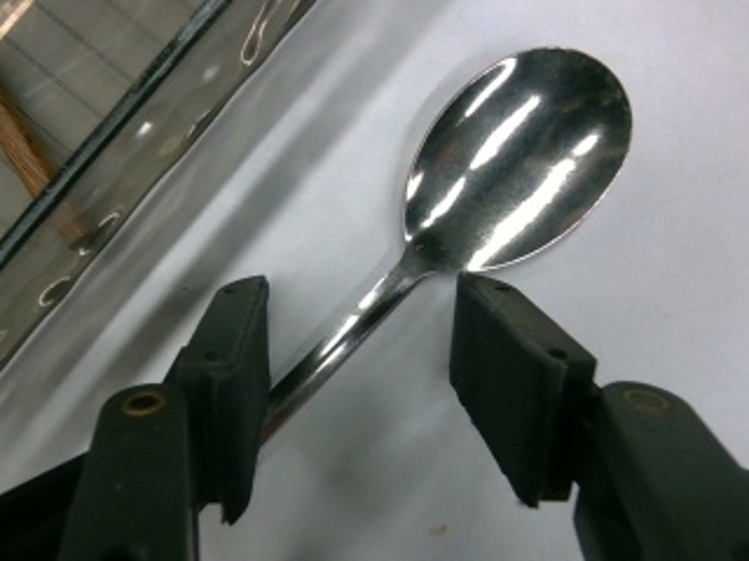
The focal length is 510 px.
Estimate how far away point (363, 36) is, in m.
0.11
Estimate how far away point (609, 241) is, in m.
0.11
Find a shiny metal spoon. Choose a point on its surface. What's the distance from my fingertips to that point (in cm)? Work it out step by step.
Where the fingertips would meet: at (363, 314), depth ≈ 11.4 cm
Shiny metal spoon: at (513, 164), depth ≈ 10.5 cm
Ahead = object depth - fingertip depth = 10.5 - 11.4 = -0.9 cm
Right of the fingertips ≈ 3.0 cm
Down from the fingertips ≈ -3.2 cm
Total distance = √(ahead² + right² + down²) = √((-0.9)² + 3.0² + (-3.2)²) = 4.5 cm
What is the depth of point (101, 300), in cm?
11.0
